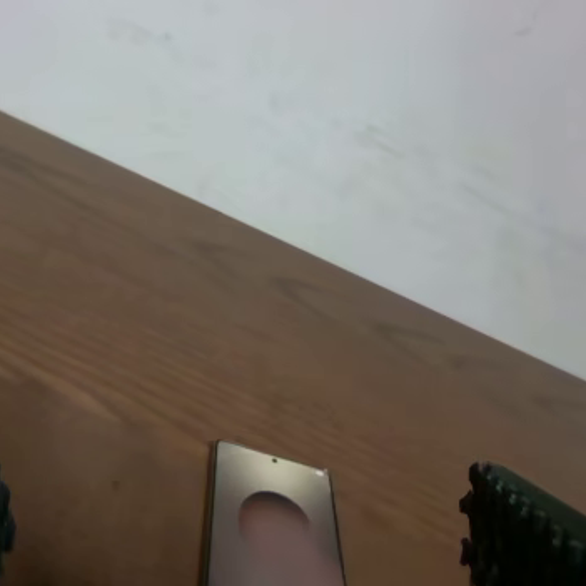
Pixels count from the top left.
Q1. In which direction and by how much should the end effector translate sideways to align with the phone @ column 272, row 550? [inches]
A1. right by 0.5

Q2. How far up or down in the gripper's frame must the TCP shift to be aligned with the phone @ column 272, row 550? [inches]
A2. down by 6.8

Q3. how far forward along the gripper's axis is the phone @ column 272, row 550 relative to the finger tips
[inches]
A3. 5.1

